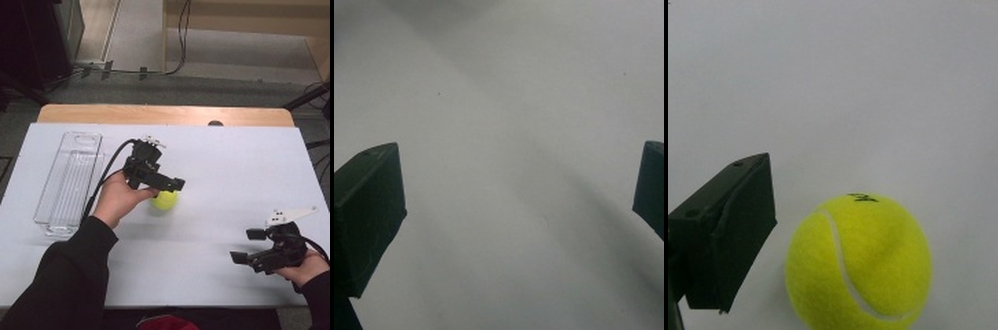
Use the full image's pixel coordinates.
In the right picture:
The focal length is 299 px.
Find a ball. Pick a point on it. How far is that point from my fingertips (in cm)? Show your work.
Where the fingertips would meet: pixel (892, 182), depth: about 11.2 cm
Ball: pixel (860, 263), depth: about 11.1 cm
Forward = object depth - fingertip depth = 11.1 - 11.2 = -0.1 cm
Right of the fingertips: about -1.2 cm
Down from the fingertips: about 3.0 cm
Total distance = sqrt(forward^2 + right^2 + down^2) = sqrt((-0.1)^2 + (-1.2)^2 + 3.0^2) = 3.2 cm
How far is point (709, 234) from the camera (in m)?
0.066
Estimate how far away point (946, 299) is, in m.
0.177
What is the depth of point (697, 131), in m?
0.177
